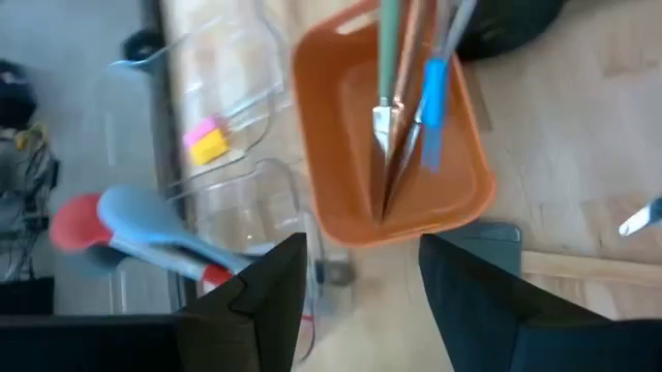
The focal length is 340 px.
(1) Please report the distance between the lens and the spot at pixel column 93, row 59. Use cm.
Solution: About 221.4 centimeters from the camera.
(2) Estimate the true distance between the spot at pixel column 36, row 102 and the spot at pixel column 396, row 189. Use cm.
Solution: 324.2 centimeters or so.
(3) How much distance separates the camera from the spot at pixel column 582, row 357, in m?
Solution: It's 0.045 meters away.
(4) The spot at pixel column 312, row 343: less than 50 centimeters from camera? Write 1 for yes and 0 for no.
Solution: 1
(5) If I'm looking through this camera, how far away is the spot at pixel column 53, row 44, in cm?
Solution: Maybe 246.2 centimeters.
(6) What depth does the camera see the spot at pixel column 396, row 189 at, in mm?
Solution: Approximately 336 millimeters.
